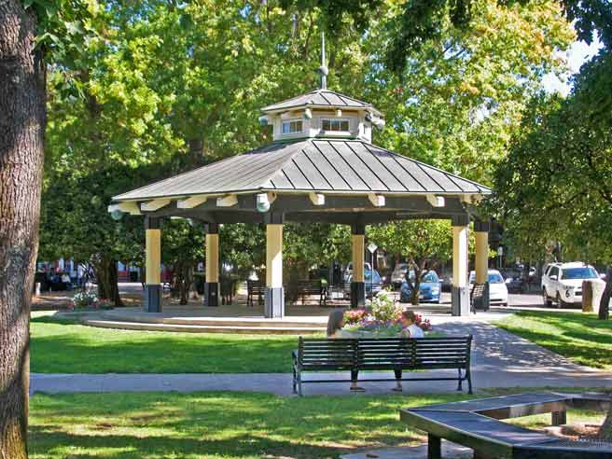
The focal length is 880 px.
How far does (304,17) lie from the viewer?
34.0 metres

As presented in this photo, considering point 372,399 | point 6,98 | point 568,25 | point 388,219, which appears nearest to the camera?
point 6,98

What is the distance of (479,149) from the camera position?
34319 millimetres

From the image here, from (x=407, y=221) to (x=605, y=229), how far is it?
15243 millimetres

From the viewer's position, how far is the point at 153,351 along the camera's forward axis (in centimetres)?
1809

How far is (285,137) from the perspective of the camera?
27474mm

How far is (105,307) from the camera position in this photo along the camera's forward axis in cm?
3038

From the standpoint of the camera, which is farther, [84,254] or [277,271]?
[84,254]

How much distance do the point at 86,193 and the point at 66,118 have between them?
359 cm

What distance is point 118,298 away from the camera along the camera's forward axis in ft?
110

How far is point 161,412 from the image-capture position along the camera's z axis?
10.5m

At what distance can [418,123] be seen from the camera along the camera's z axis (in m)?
33.7

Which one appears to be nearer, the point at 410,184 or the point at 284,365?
the point at 284,365

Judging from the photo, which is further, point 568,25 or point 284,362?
point 568,25

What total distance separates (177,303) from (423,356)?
73.2 feet

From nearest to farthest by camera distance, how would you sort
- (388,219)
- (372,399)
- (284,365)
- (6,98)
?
(6,98) < (372,399) < (284,365) < (388,219)

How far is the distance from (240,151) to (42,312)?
10049 millimetres

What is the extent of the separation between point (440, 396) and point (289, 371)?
3851 millimetres

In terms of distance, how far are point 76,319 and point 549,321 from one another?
14.3m

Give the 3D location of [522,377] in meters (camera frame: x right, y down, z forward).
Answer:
(3.62, 2.46, 14.52)

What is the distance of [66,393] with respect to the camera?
1235 cm

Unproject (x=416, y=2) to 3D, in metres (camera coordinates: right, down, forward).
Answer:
(1.66, -3.41, 13.25)

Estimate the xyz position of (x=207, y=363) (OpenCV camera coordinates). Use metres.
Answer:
(-1.82, 2.47, 16.14)
